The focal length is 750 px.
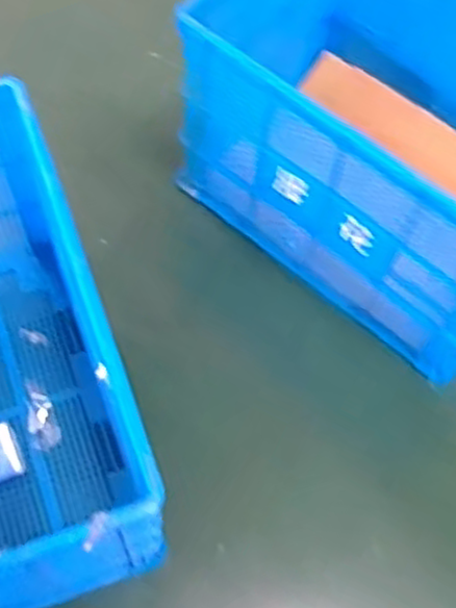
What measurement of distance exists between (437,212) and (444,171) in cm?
52.5

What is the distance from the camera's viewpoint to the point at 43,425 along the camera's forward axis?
147.2 centimetres

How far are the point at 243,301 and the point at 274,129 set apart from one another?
362 millimetres

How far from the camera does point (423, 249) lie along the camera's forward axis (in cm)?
136.5

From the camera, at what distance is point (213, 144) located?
162.1 cm

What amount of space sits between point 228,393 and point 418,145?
29.45 inches

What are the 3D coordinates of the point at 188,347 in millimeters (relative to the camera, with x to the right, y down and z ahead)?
(-87, 97, 1628)

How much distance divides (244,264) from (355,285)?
243mm

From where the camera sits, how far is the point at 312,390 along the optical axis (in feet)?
5.349

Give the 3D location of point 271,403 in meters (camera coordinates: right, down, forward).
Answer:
(0.093, 0.220, 1.635)

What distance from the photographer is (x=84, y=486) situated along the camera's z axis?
1423mm

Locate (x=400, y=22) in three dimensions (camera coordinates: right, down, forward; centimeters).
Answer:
(39.2, -64.2, 177.6)

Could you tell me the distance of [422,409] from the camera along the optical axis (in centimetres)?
159.8

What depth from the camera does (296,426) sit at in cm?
162.3

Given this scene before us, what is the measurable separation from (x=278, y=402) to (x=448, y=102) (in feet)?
2.779

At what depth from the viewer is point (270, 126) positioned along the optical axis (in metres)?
1.523

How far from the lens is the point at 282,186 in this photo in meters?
1.542
